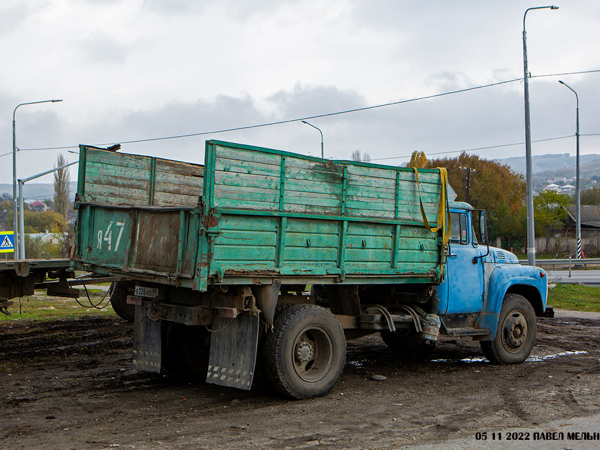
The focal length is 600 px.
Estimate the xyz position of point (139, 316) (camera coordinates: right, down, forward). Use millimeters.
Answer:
(-1975, 1127, 7462)

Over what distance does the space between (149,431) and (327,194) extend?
10.4 ft

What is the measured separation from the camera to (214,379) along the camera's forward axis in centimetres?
664

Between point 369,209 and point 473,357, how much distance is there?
13.0 feet

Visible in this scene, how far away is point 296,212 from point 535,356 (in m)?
5.54

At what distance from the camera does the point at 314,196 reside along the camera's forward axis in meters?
6.88

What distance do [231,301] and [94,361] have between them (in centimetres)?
375

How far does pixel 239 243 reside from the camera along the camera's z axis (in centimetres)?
624

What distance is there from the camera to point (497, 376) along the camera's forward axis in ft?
27.2

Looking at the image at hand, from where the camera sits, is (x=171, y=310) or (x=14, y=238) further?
(x=14, y=238)

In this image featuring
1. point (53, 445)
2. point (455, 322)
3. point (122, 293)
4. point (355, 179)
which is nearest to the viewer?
point (53, 445)

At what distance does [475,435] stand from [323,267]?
2.44 m

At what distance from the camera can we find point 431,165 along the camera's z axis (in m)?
54.5

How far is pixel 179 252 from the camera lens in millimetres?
6126

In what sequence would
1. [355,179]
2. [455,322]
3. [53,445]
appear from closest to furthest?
[53,445], [355,179], [455,322]

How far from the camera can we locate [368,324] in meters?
7.95

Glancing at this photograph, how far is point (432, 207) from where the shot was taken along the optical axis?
8102 mm

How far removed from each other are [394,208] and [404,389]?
2.25 m

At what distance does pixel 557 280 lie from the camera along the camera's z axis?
1003 inches

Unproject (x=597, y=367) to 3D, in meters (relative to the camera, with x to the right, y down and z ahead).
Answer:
(4.35, 2.08, 8.83)

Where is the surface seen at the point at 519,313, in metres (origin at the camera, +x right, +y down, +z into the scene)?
(3.36, 1.35, 9.24)

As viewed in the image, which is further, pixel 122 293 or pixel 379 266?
pixel 122 293
